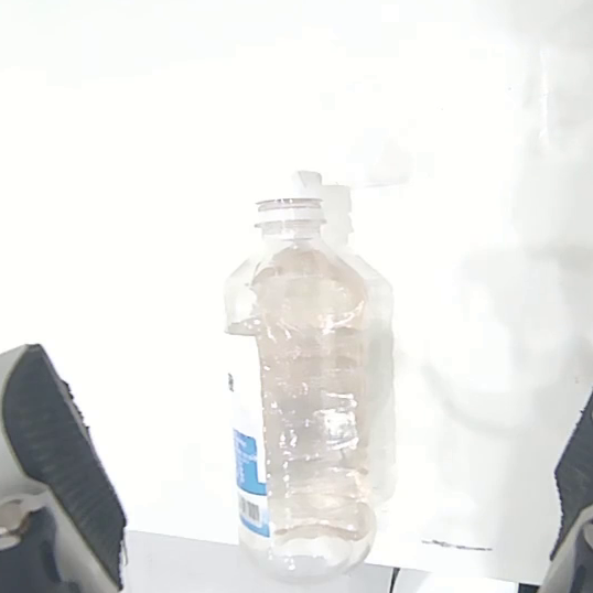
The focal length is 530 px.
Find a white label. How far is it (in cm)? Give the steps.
Pixel: (245, 375)
Edges: (242, 336), (253, 534)
Span in pixels = √((253 − 242)² + (534 − 336)²) = 198 px
Real span ≈ 8.9 cm
Distance from the camera = focal length × real span / span in pixels = 530 × 8.9 / 198 = 23.8 cm
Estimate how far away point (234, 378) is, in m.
0.225
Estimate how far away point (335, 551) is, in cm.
24.8
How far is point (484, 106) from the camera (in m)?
0.231
